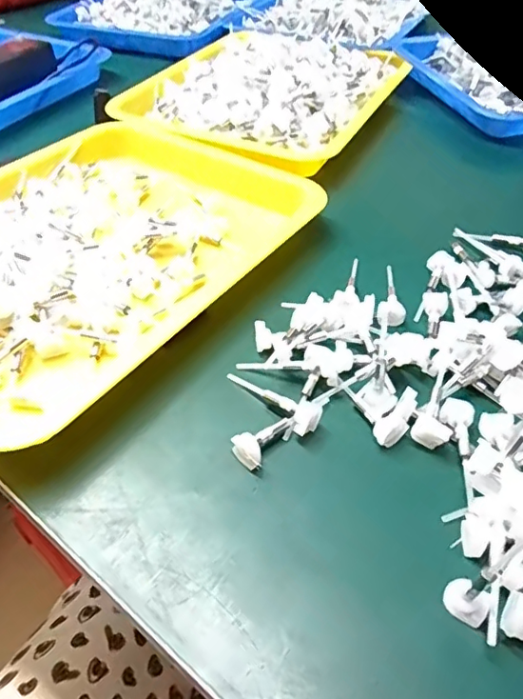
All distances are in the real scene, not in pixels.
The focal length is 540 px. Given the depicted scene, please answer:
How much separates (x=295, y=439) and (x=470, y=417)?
10.1 centimetres

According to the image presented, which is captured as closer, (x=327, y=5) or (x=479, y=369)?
(x=479, y=369)

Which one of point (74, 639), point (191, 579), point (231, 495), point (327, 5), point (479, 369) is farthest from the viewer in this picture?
point (327, 5)

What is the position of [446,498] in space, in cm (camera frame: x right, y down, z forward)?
(9.7, 7.8, 28.2)

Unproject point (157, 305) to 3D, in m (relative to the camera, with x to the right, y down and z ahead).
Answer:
(-0.076, -0.032, 0.394)

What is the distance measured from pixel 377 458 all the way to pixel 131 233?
267 mm

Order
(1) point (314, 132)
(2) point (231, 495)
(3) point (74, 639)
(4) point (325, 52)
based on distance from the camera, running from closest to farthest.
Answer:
(2) point (231, 495)
(3) point (74, 639)
(1) point (314, 132)
(4) point (325, 52)

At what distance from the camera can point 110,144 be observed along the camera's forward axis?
0.53 metres

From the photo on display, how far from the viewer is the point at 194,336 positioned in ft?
1.20

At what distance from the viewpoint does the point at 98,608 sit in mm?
485

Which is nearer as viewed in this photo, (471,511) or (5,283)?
(471,511)

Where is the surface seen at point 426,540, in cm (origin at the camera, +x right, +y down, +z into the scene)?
(8.2, 9.5, 26.9)

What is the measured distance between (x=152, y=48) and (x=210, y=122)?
313mm

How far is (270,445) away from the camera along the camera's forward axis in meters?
0.30

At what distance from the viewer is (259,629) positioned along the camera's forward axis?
238 millimetres

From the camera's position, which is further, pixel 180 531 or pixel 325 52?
pixel 325 52

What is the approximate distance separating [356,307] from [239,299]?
8.5 centimetres

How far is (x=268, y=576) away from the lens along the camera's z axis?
0.26 meters

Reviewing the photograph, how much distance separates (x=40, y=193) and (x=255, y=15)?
0.58 m

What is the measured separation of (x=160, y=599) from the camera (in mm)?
246

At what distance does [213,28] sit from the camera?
0.78 metres

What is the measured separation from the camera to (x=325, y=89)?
0.60 meters

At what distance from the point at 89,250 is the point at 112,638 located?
0.33 metres
